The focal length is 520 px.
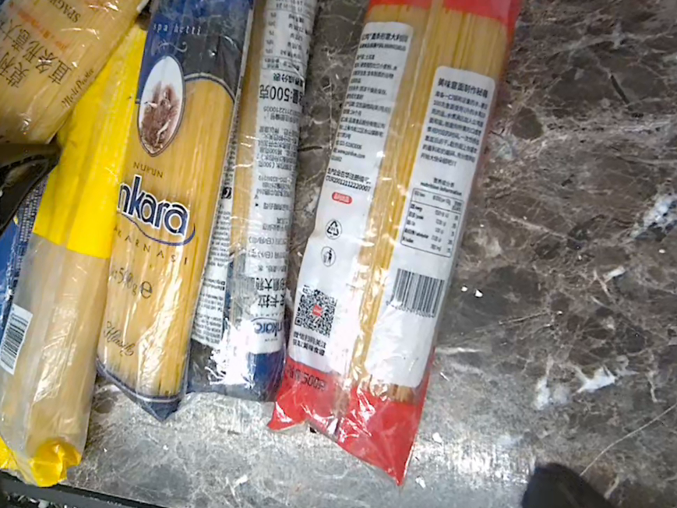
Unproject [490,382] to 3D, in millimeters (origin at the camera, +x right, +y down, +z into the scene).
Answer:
(83, 67, 327)

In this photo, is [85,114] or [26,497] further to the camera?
[26,497]

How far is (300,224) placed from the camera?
0.336m

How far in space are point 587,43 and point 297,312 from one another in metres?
0.218

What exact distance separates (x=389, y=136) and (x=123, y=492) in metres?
0.288

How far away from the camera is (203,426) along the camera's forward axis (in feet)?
1.161

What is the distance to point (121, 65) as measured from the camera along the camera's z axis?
0.317 meters

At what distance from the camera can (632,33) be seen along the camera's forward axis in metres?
0.305

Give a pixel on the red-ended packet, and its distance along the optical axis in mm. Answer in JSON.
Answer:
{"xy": [409, 192], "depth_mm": 292}

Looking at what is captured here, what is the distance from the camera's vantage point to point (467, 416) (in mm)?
330

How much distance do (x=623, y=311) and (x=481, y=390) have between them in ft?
0.282

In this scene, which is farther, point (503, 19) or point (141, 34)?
point (141, 34)

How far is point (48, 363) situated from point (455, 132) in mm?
278

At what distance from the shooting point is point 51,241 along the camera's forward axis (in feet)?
1.059

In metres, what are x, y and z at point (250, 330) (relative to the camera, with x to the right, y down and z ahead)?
(-0.054, 0.041, 0.310)

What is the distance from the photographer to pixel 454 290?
0.326 meters

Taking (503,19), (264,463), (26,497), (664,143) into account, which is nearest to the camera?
(503,19)

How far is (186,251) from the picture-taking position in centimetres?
29.6
